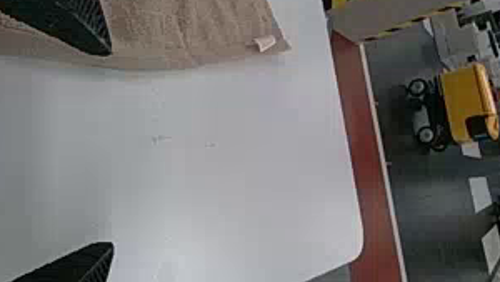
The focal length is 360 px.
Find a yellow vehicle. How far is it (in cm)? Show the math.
Location: (455, 117)
Edges: (444, 75), (461, 143)
Size in the image = √((461 − 444)² + (143 − 75)²) = 70 px
Physical size ≈ 71.5 cm
Depth = focal length × physical size / size in the image = 360 × 71.5 / 70 = 367.7 cm
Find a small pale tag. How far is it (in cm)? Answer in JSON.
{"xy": [265, 42], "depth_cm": 37.4}
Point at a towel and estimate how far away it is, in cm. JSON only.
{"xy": [185, 9], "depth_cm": 30.2}
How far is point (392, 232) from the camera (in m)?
2.802
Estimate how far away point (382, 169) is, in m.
2.905
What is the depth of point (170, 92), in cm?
28.4
